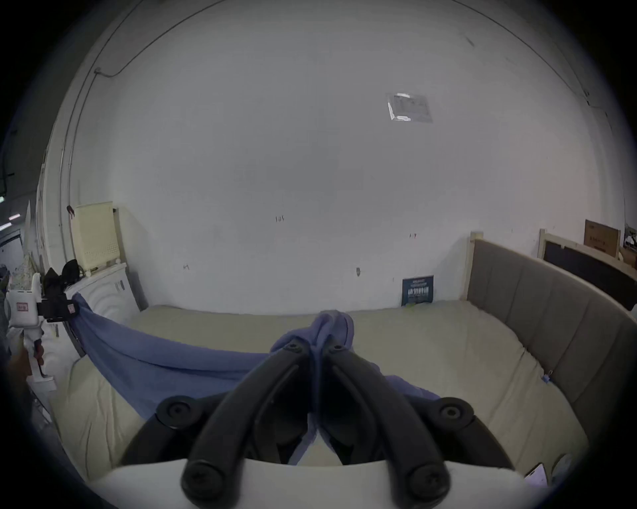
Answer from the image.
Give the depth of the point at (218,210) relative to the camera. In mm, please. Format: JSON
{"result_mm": 849}
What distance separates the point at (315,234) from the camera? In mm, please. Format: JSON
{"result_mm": 841}
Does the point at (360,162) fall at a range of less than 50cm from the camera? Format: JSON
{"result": false}
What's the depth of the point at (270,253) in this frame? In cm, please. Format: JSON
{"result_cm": 87.9}
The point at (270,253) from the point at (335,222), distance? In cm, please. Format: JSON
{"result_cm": 33.7}
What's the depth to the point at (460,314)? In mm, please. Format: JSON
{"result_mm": 649}
